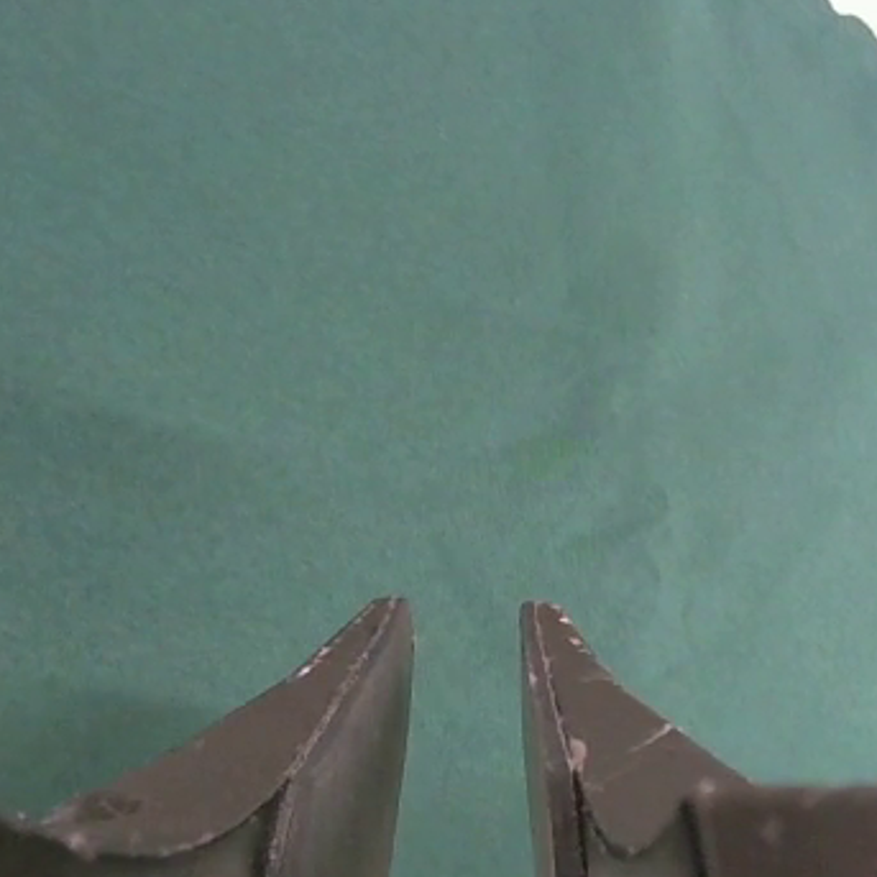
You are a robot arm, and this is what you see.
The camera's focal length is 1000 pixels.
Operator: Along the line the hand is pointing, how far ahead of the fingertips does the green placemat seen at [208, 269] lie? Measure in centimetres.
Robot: 9 centimetres.
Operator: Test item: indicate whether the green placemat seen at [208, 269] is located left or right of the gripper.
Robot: Left.
